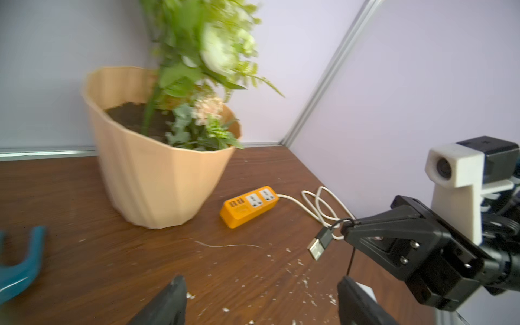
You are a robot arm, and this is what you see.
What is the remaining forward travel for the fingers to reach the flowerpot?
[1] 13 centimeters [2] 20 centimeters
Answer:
[1] 13 centimeters
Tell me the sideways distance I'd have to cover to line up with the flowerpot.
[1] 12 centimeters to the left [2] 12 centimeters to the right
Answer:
[1] 12 centimeters to the left
